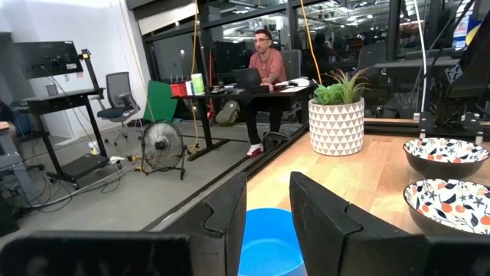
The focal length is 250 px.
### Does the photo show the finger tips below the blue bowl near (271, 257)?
No.

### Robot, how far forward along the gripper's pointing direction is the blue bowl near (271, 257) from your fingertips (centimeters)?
About 15.9 centimeters.

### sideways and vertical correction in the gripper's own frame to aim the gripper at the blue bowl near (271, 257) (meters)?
Move the gripper 0.022 meters right and 0.203 meters down.

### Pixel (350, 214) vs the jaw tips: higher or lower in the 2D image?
In the 2D image, pixel (350, 214) appears lower than the jaw tips.

